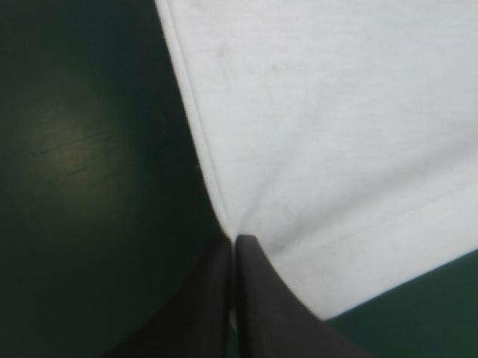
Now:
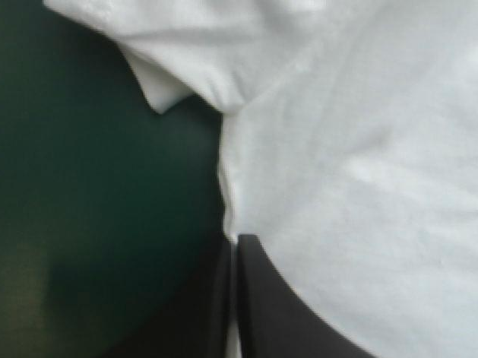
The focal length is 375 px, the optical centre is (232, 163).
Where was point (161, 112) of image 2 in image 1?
out of view
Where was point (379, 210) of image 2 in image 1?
out of view
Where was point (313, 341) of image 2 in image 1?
on the gripper
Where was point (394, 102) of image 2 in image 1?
out of view
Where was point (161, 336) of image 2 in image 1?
on the gripper
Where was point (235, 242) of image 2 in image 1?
on the gripper
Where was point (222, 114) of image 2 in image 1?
out of view
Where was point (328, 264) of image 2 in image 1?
out of view
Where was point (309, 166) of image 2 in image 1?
out of view
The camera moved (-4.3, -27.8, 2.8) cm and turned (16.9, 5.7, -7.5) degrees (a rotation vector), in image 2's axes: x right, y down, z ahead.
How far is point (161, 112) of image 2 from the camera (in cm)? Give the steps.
In image 1: out of view, so can't triangulate
Depth: about 12.4 cm
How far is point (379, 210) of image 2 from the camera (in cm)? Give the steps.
In image 1: out of view, so can't triangulate
Depth: about 14.0 cm
